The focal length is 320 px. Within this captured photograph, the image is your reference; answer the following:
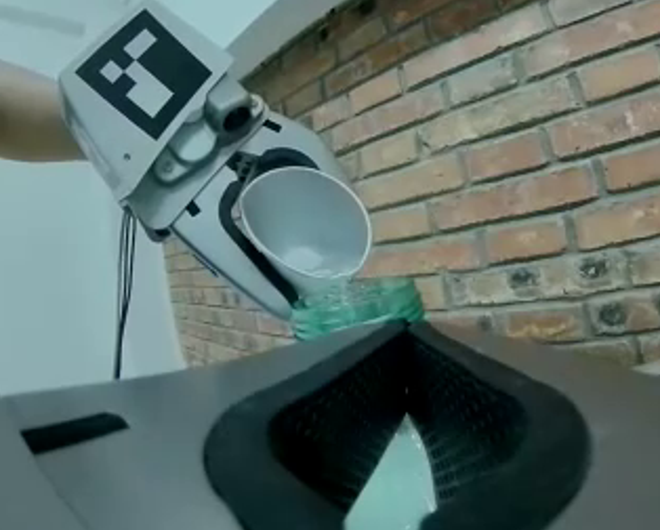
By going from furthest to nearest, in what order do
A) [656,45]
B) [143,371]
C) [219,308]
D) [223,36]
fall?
1. [143,371]
2. [219,308]
3. [223,36]
4. [656,45]

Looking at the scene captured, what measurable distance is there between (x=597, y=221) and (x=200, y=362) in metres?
1.264

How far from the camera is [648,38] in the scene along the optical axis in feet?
0.604

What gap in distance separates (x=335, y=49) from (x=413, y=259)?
0.423m

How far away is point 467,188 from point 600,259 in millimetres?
199

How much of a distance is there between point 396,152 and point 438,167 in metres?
0.079

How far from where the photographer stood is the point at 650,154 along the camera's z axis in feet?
0.753

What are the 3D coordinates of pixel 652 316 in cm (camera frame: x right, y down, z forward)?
(36.9, 9.4, 27.1)

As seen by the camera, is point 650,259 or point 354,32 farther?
point 354,32

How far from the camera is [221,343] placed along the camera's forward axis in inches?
40.67

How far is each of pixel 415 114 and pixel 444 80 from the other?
0.230 feet

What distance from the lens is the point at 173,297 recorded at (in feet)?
4.252

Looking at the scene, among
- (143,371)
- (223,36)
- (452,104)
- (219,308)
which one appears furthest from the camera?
(143,371)

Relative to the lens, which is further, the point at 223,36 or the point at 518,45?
the point at 223,36

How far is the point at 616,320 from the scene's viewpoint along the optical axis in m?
0.303

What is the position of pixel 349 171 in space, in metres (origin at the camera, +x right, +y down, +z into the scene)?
(0.032, -0.162, 0.545)

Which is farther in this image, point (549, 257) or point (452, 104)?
point (452, 104)

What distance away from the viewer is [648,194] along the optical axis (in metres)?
0.244

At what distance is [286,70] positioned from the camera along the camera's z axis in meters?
0.622

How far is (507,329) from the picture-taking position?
407 mm

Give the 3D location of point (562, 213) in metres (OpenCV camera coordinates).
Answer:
(0.282, -0.048, 0.322)

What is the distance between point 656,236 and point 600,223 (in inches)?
2.81

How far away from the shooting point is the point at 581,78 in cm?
25.9
